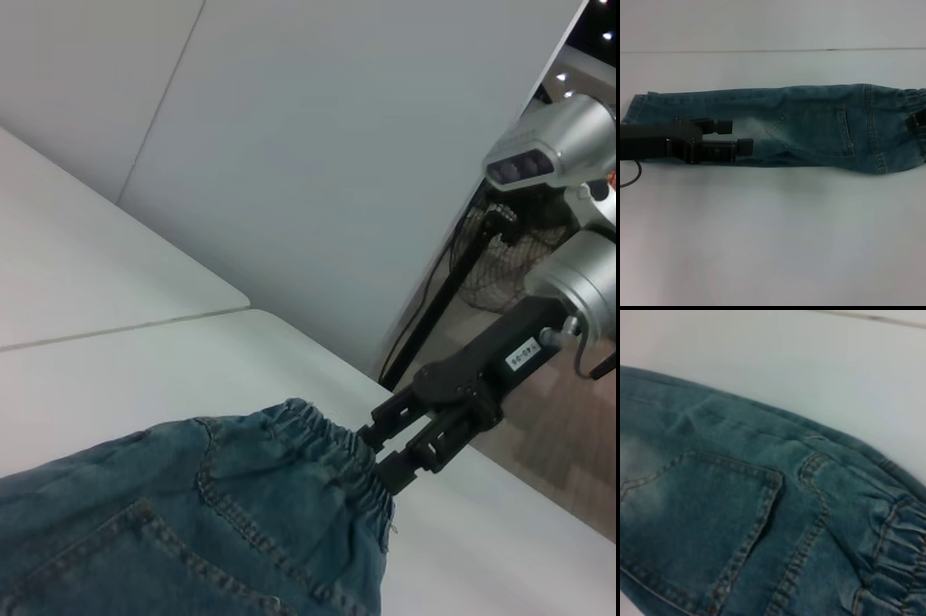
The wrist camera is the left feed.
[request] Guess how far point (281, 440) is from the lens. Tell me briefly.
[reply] In this image, the depth of point (281, 440) is roughly 51.5 centimeters.
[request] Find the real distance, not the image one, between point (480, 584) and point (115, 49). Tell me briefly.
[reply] The direct distance between point (480, 584) and point (115, 49) works out to 71.7 centimeters.
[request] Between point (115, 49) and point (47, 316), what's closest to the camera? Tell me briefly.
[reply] Of the two, point (115, 49) and point (47, 316), the one nearest the camera is point (47, 316).
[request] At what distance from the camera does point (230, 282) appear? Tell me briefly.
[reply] The camera is separated from point (230, 282) by 92.1 centimeters.
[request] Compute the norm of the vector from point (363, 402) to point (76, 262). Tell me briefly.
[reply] The Euclidean distance from point (363, 402) to point (76, 262) measures 30.3 centimeters.
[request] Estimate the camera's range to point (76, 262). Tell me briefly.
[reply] In camera coordinates, point (76, 262) has a depth of 72.6 centimeters.
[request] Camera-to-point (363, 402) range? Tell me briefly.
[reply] The estimated depth of point (363, 402) from the camera is 75.9 centimeters.
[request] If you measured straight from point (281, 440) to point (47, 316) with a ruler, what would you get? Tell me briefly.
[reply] A straight line from point (281, 440) to point (47, 316) would be 21.8 centimeters long.
